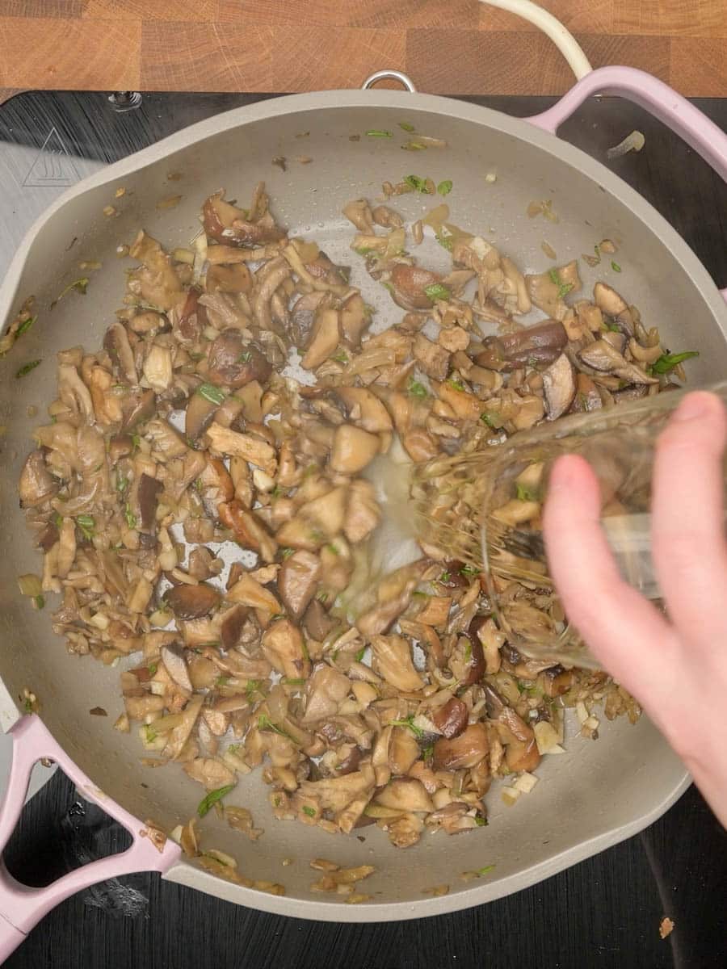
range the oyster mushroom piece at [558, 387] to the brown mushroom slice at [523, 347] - 2.2 centimeters
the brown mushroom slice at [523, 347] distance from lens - 47.7 centimeters
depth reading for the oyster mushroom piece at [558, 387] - 47.8 centimeters
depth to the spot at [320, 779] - 48.0 centimeters
